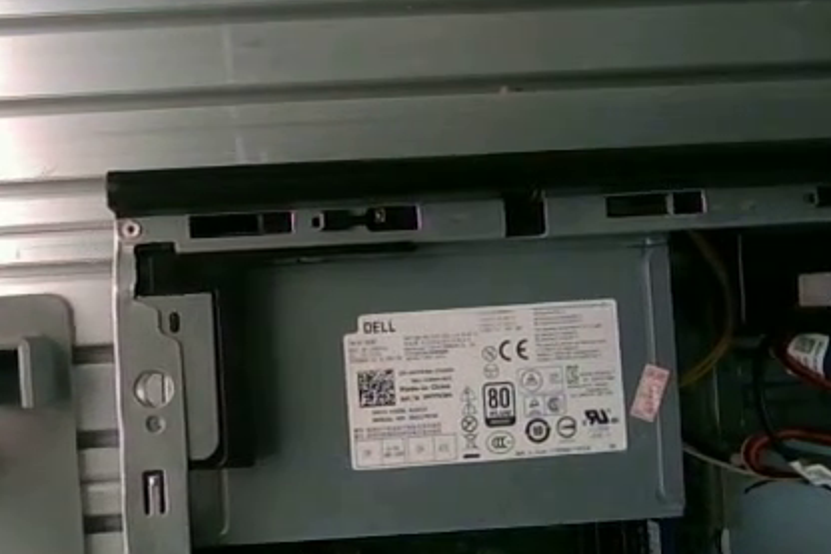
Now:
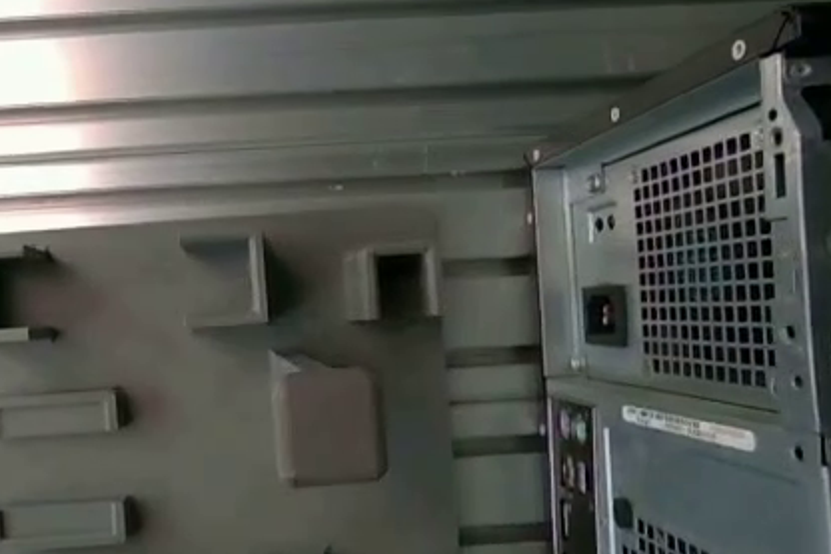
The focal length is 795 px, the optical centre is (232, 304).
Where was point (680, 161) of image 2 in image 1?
hidden
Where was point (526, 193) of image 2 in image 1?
hidden
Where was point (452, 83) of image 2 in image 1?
[89, 177]
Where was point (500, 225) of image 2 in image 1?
hidden
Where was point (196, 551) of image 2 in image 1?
out of view
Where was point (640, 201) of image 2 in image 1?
hidden
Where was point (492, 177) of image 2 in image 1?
hidden
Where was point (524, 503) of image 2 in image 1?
out of view
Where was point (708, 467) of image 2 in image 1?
out of view
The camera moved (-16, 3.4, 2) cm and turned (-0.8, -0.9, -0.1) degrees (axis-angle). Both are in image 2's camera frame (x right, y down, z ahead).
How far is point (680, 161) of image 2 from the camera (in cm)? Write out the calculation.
In image 1: hidden, so can't triangulate
Depth ≈ 25.7 cm
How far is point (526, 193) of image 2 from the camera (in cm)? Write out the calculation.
In image 1: hidden, so can't triangulate
Depth ≈ 35.4 cm
